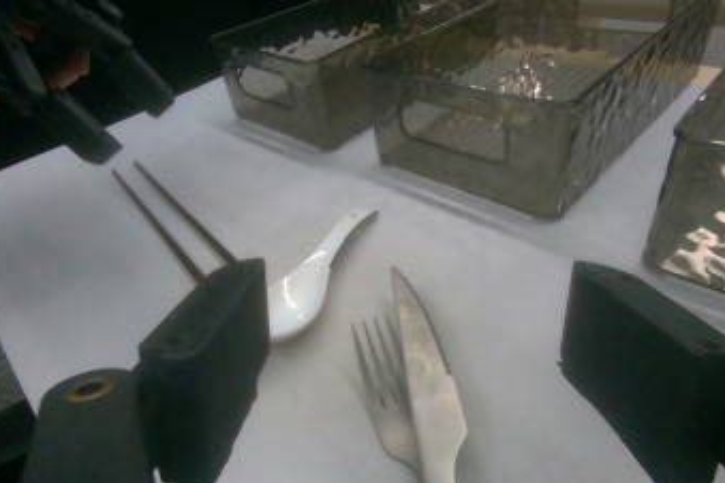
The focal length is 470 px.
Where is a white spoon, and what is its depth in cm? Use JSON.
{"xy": [296, 293], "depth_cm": 26.2}
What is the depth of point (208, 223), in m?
0.339
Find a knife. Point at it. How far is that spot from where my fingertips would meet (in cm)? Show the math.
Where the fingertips would meet: pixel (410, 283), depth: about 11.2 cm
Knife: pixel (441, 430), depth: about 17.8 cm
Ahead = object depth - fingertip depth = 17.8 - 11.2 = 6.6 cm
Right of the fingertips: about 1.7 cm
Down from the fingertips: about 6.0 cm
Straight-line distance = sqrt(ahead^2 + right^2 + down^2) = sqrt(6.6^2 + 1.7^2 + 6.0^2) = 9.1 cm
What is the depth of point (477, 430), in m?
0.193
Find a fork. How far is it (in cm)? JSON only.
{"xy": [381, 366], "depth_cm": 22.4}
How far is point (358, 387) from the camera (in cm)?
21.7
